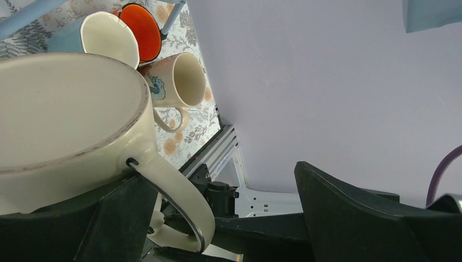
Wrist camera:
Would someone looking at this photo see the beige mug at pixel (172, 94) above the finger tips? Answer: Yes.
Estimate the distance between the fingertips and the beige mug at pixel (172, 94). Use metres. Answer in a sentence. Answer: The beige mug at pixel (172, 94) lies roughly 0.26 meters from the fingertips.
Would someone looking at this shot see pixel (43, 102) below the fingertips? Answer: No.
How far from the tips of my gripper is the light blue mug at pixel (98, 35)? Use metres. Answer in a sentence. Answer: The gap between the jaw tips and the light blue mug at pixel (98, 35) is about 0.28 meters.
